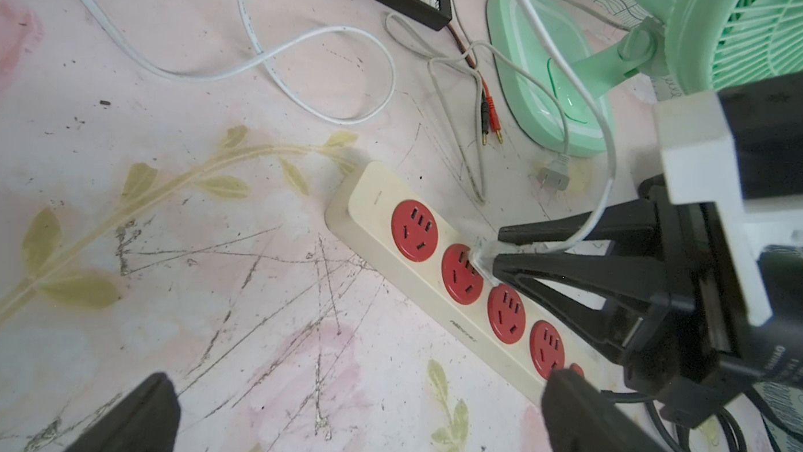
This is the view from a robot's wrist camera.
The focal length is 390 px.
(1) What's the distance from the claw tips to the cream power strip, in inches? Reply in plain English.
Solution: 5.7 inches, roughly.
